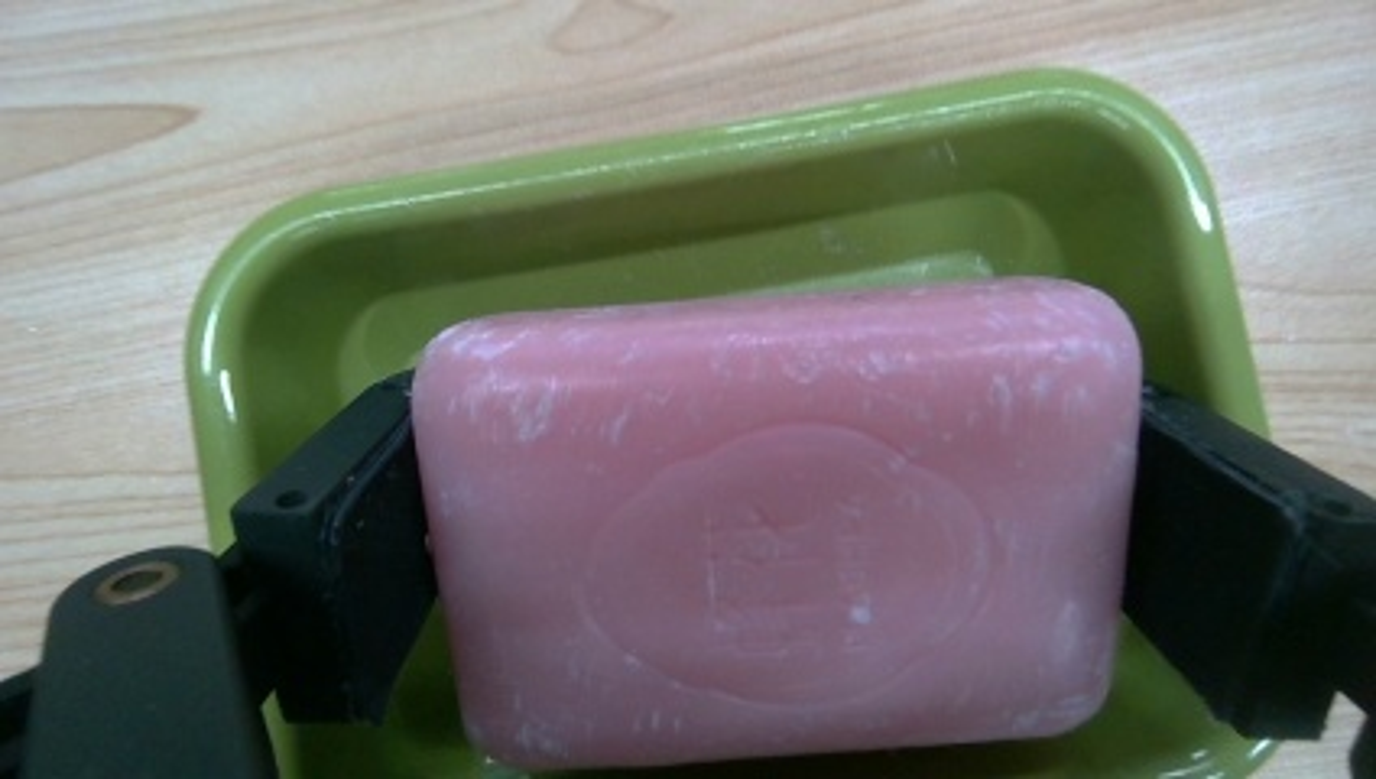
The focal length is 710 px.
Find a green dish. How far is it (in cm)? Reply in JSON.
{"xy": [1023, 173], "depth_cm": 9.9}
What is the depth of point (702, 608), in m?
0.073
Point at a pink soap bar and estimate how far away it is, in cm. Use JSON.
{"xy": [780, 494], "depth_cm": 6.9}
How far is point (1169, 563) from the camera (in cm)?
7.4
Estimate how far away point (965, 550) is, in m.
0.071
